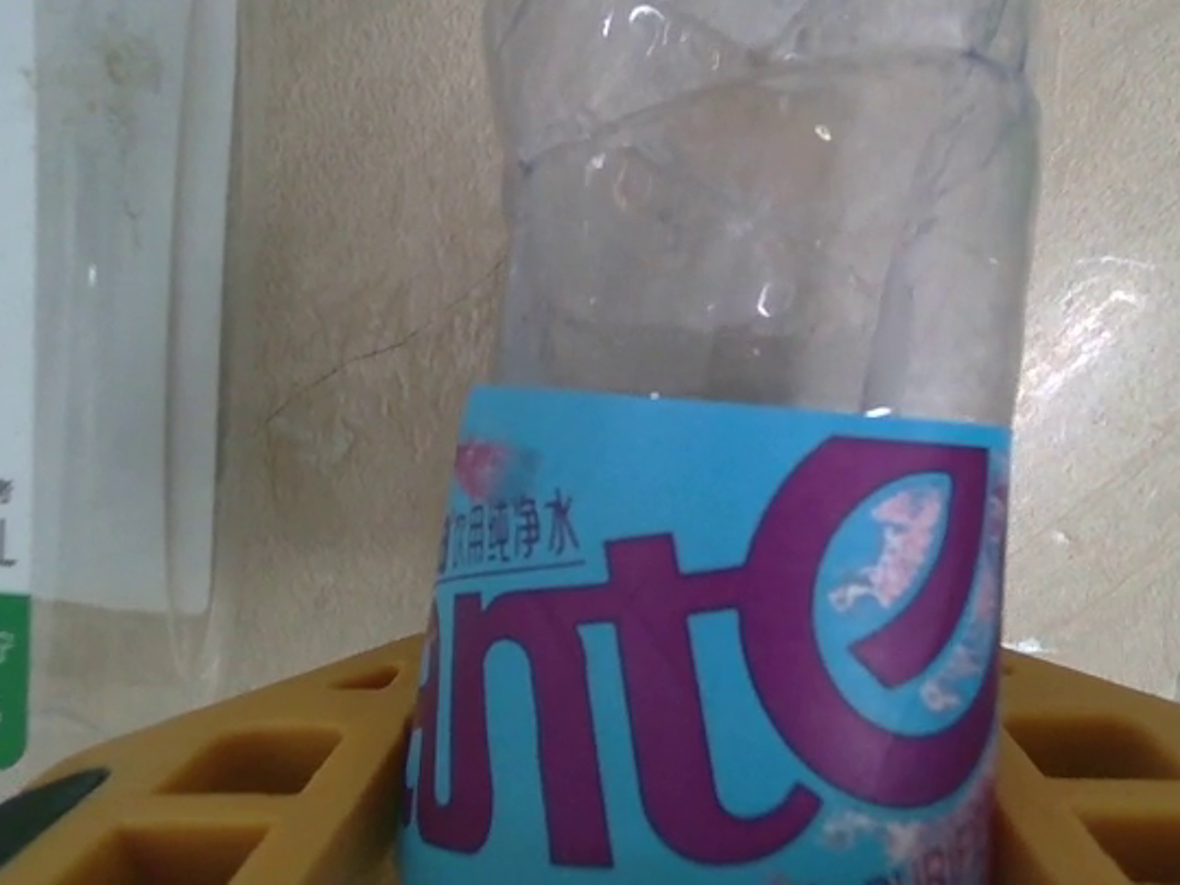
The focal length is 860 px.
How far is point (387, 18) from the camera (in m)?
0.11
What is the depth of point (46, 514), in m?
0.12
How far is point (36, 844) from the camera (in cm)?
5.6
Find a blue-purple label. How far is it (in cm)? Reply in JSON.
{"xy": [713, 665], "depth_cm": 5.2}
